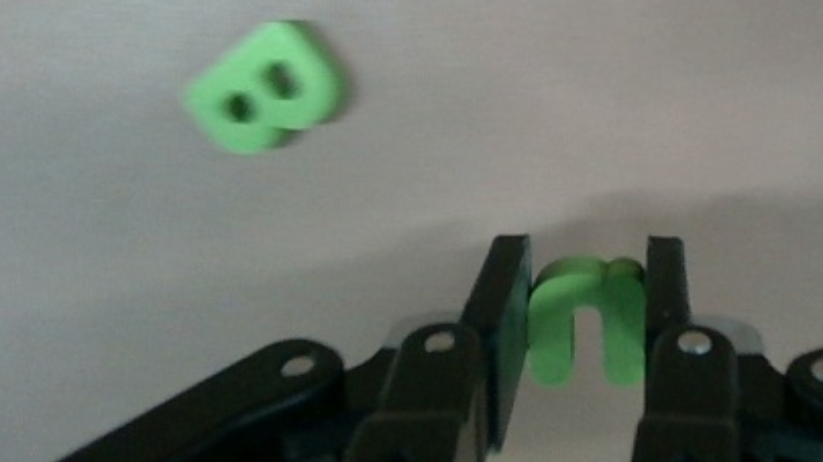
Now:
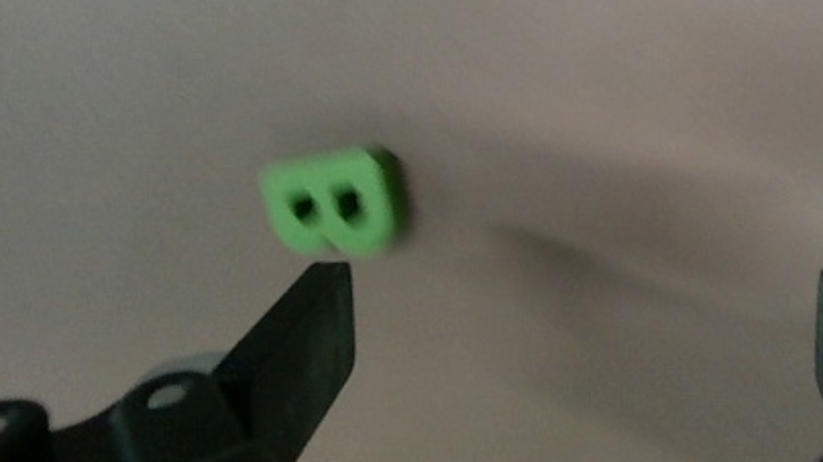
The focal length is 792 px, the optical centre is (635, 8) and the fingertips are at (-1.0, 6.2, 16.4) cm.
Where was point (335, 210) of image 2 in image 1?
[269, 94]
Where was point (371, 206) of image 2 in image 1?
[304, 72]
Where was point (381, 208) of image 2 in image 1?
[315, 70]
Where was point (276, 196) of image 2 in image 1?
[203, 108]
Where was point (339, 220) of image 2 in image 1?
[277, 101]
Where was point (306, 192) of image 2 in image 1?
[234, 91]
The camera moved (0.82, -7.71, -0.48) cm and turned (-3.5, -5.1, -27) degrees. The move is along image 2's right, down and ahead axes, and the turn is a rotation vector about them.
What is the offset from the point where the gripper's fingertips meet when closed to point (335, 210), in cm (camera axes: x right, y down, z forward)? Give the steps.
Match in image 1: (269, 94)
Lens distortion: small
Corrected for the turn = (269, 94) rotated by (3.5, 5.1, 27) degrees = (360, -108)
Disparity in y = -108 - 210 = -318 px
Pixels from centre = -108 - 8 = -116 px
Depth = (focal length * move down - pixels from centre * move ahead) / disparity = (792 * (-7.71) - (-116) * (-0.48)) / (-318) = (-6106.32 - 55.68) / (-318) = -6162 / (-318) = 19.4 cm
Right of the camera = (x - centre x) * depth / focal length = (335 - 635) * 19.4 / 792 = -7.3 cm
Down from the camera = (y - centre y) * depth / focal length = (210 - 8) * 19.4 / 792 = 4.9 cm
Offset = (right, down, depth) - fingertips = (-7.3, 4.9, 19.4) - (-1.0, 6.2, 16.4) = (-6.3, -1.3, 3.0) cm
Between the fingers? no
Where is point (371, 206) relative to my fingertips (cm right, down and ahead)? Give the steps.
Match in image 1: (304, 72)
Lens distortion: small
Corrected for the turn = (304, 72) rotated by (3.5, 5.1, 27) degrees = (399, -112)
Disparity in y = -112 - 206 = -318 px
Pixels from centre = -112 - 8 = -120 px
Depth = (focal length * move down - pixels from centre * move ahead) / disparity = (792 * (-7.71) - (-120) * (-0.48)) / (-318) = (-6106.32 - 57.6) / (-318) = -6163.92 / (-318) = 19.4 cm
Right of the camera = (x - centre x) * depth / focal length = (371 - 635) * 19.4 / 792 = -6.5 cm
Down from the camera = (y - centre y) * depth / focal length = (206 - 8) * 19.4 / 792 = 4.8 cm
Offset = (right, down, depth) - fingertips = (-6.5, 4.8, 19.4) - (-1.0, 6.2, 16.4) = (-5.5, -1.4, 3.0) cm
Between the fingers? no
